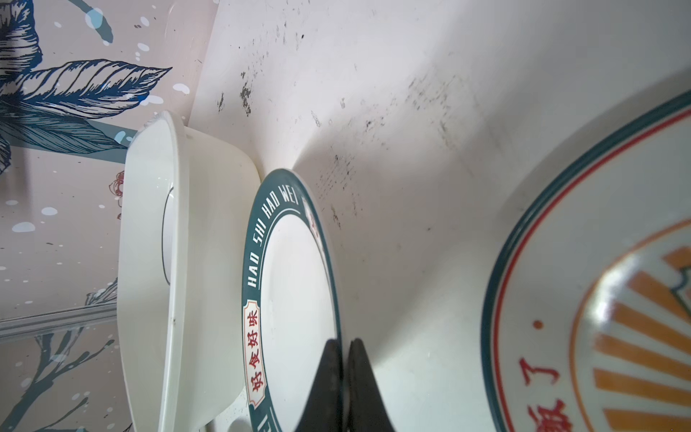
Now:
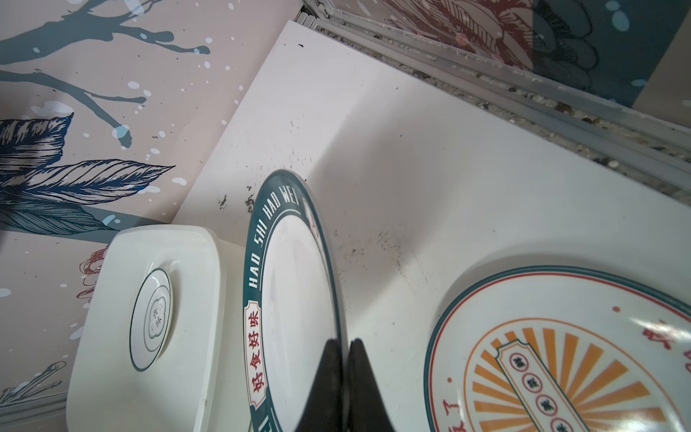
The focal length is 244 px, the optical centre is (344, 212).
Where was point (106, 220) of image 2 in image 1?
[118, 138]
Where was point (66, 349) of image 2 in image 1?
hidden
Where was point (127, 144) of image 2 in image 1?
[109, 37]
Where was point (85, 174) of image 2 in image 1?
[76, 80]
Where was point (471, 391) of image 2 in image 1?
[589, 349]
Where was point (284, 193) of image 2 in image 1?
moved
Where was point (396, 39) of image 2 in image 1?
out of view
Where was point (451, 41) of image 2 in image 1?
out of view
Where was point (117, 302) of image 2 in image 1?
[145, 222]
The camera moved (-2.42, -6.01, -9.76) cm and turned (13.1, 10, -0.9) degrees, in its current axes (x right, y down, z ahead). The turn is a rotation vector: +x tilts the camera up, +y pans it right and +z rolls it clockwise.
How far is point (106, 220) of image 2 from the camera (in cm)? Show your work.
Same point in image 1: (118, 138)
Lens distortion: small
Without the rotation = (118, 138) rotated by (-13.1, -10, 0.9) degrees = (39, 183)
Disparity in x = 39 - 106 = -67 px
Pixels from centre = 39 - 344 = -305 px
Depth = (focal length × move right - pixels from centre × move ahead) / disparity = (244 × (-2.42) - (-305) × (-9.76)) / (-67) = (-590.48 - 2976.8) / (-67) = -3567.28 / (-67) = 53.2 cm
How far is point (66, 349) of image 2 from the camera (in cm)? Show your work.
Same point in image 1: hidden, so can't triangulate
Depth by eye ≈ 64.3 cm
